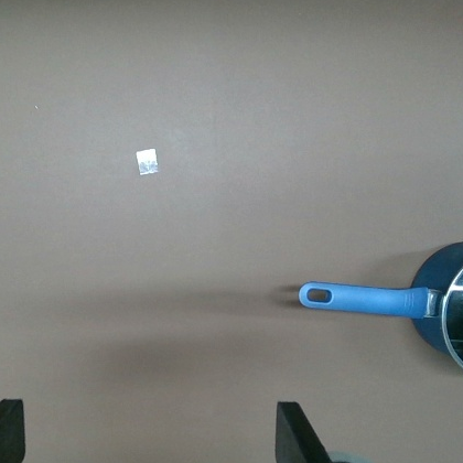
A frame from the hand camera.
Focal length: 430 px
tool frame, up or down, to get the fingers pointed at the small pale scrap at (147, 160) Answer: up
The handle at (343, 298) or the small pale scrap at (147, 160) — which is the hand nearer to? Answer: the handle
